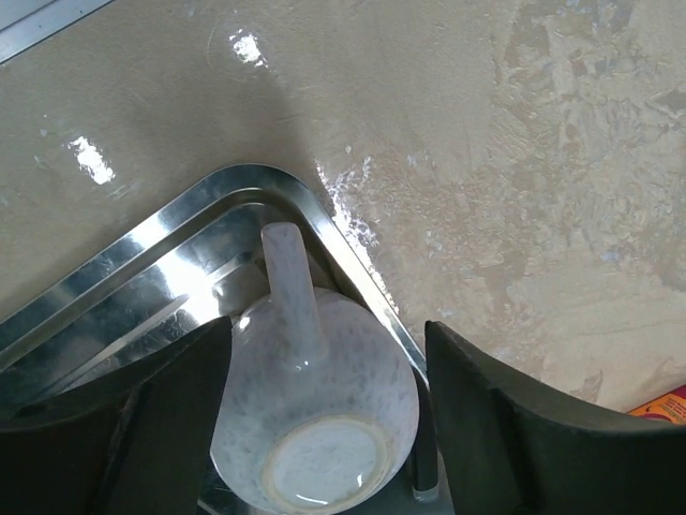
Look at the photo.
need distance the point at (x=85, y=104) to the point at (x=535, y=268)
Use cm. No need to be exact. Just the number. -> 26
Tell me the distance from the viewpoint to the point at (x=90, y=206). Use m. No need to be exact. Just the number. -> 0.19
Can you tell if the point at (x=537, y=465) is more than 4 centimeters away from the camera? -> Yep.
